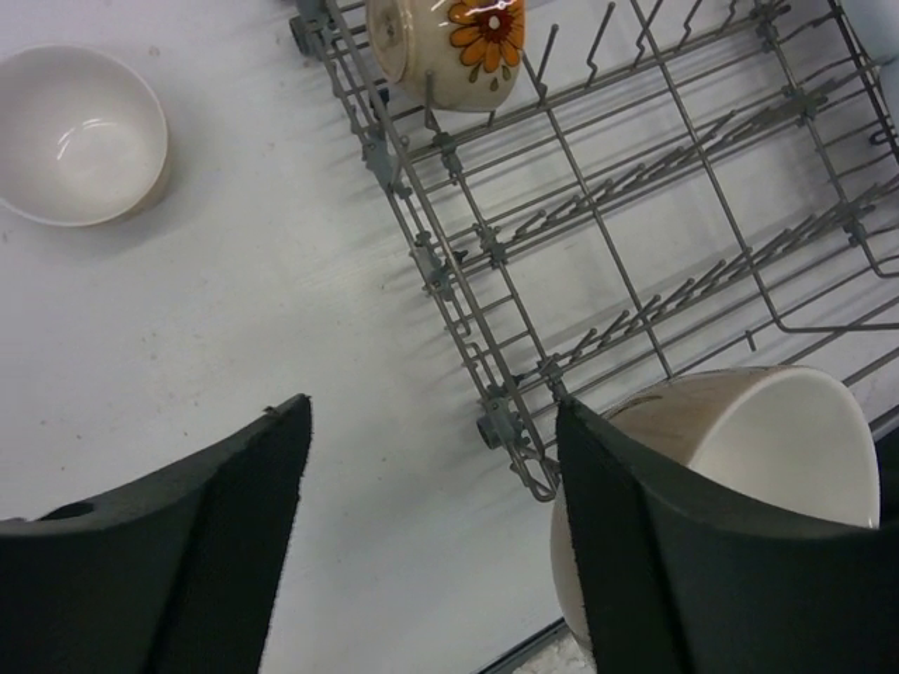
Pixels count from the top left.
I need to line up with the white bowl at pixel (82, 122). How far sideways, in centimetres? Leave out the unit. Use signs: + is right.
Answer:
-26.0
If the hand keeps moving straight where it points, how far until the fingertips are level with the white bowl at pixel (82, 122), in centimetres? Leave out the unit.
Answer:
29.7
